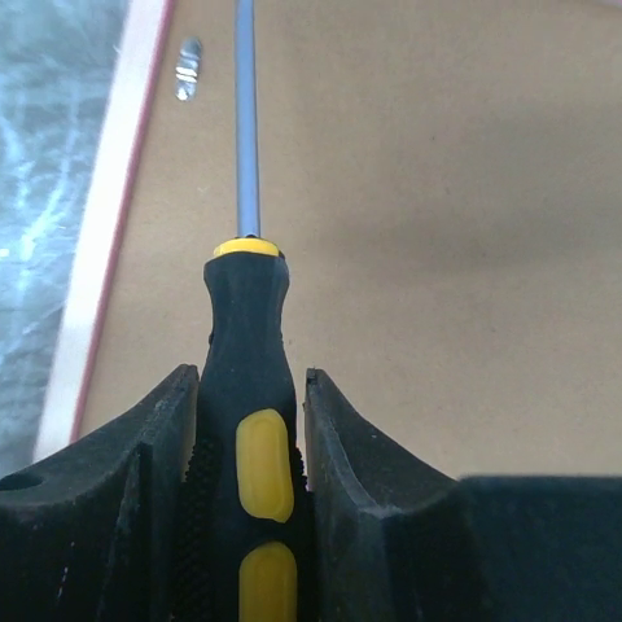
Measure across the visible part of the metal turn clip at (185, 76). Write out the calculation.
True span ≈ 2.6 cm
Edge pixels: (183, 100), (191, 37)
Apparent span = √((191 − 183)² + (100 − 37)²) = 64 px
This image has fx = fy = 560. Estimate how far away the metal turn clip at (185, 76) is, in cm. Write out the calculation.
Depth = focal length × true span ÷ apparent span = 560 × 2.6 ÷ 64 = 22.8 cm
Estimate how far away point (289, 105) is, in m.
0.24
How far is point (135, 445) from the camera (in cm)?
8.1
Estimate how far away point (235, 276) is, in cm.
13.0
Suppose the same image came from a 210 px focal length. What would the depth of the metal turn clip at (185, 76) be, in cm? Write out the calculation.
Depth = focal length × true span ÷ apparent span = 210 × 2.6 ÷ 64 = 8.5 cm
